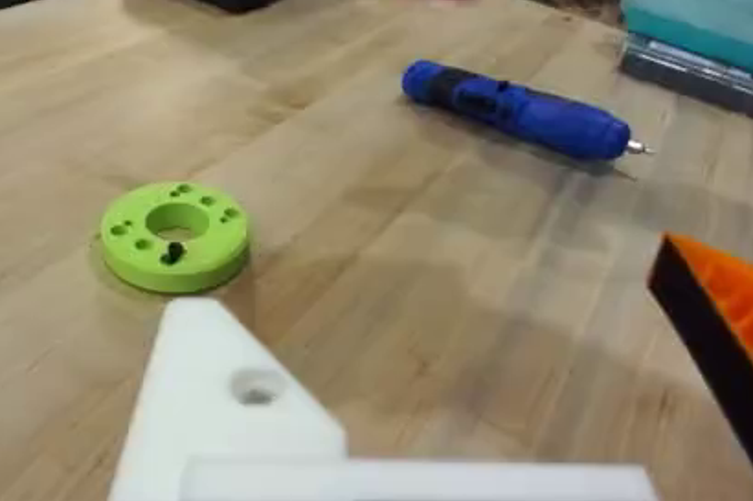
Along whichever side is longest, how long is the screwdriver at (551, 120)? I'd put the screwdriver at (551, 120) at 24.0 cm.
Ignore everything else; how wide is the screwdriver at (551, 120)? 4.4 cm, roughly.
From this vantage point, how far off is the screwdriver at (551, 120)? Its depth is about 57.3 cm.
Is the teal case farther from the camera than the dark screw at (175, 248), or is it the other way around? I'd go with the teal case.
